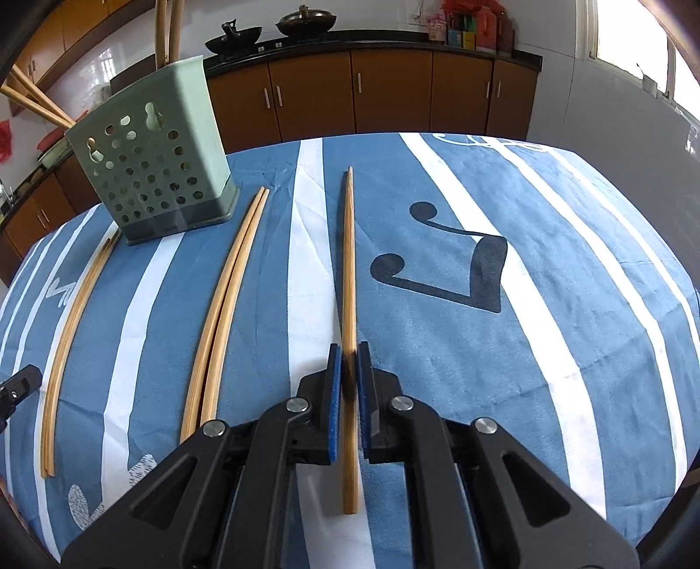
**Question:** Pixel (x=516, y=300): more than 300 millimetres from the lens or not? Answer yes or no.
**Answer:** no

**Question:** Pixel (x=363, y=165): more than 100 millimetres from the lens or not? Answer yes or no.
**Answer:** yes

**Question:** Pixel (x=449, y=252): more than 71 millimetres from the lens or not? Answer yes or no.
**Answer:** yes

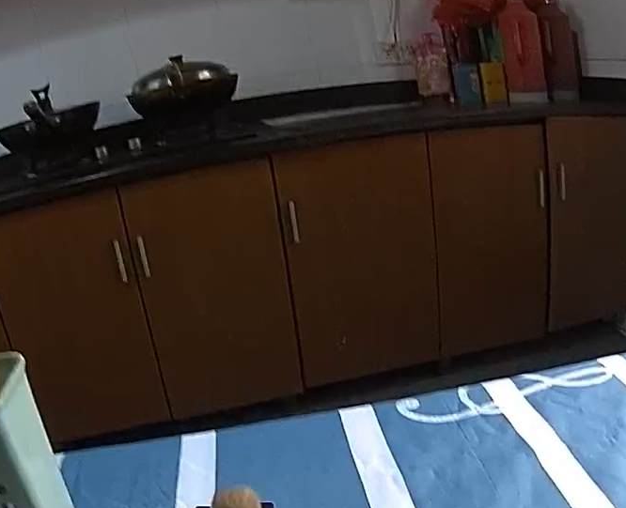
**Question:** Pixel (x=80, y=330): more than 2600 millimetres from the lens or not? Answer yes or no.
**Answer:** no

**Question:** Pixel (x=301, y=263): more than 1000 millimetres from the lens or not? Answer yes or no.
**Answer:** yes

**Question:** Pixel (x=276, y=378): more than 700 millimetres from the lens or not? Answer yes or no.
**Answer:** yes

